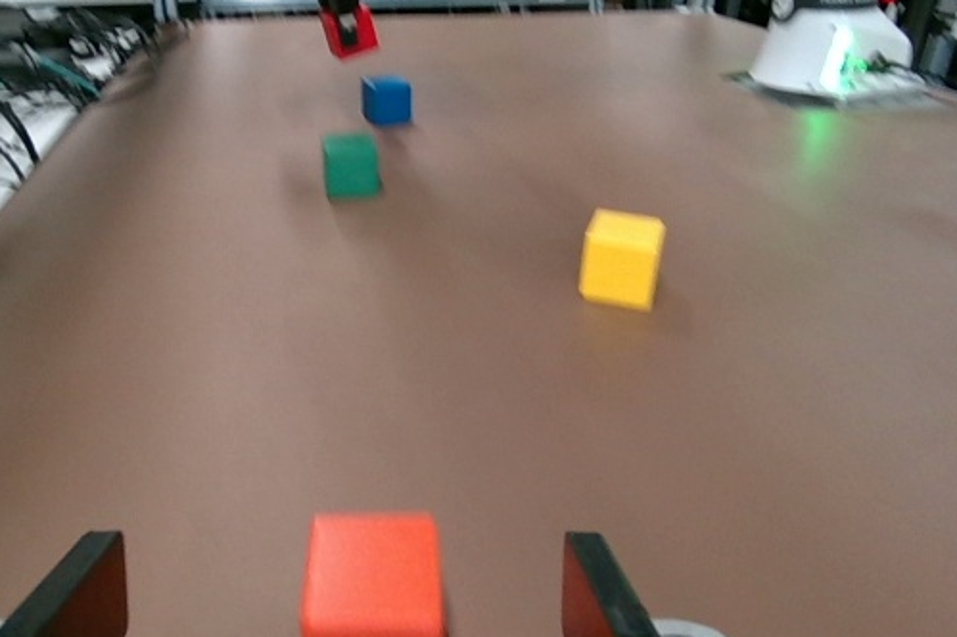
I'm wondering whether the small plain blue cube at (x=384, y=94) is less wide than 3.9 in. Yep.
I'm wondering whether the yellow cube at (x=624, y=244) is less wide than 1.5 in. Nope.
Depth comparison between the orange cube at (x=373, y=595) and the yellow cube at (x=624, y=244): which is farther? I'd go with the yellow cube.
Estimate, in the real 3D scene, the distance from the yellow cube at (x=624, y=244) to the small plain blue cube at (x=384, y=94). Close to 18.3 in.
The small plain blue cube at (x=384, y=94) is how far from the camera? Close to 35.6 in.
